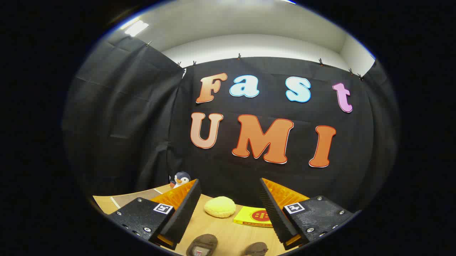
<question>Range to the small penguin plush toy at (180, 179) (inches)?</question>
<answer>23.4</answer>
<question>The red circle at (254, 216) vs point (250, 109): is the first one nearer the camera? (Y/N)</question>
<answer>Y</answer>
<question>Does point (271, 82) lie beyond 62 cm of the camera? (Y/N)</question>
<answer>Y</answer>
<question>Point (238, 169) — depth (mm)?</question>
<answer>767</answer>
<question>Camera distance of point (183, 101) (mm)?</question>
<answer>1081</answer>
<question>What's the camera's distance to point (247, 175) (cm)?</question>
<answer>73.4</answer>
